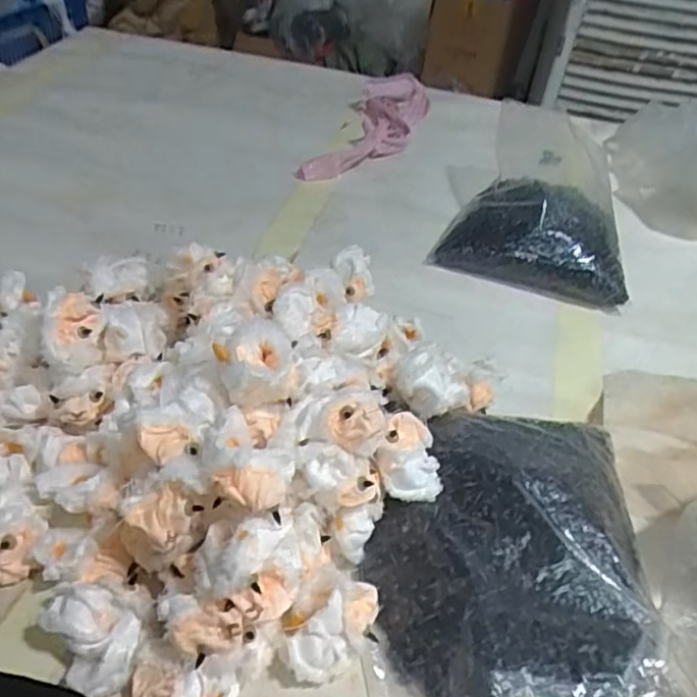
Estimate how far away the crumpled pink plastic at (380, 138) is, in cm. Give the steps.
Edges: (406, 73), (319, 181)
Physical size ~ 19.2 cm
Size in the image = sqrt((406 - 319)**2 + (181 - 73)**2) = 139 px
Focal length ~ 620 px
Distance from the camera = focal length * physical size / size in the image = 620 * 19.2 / 139 = 85.6 cm
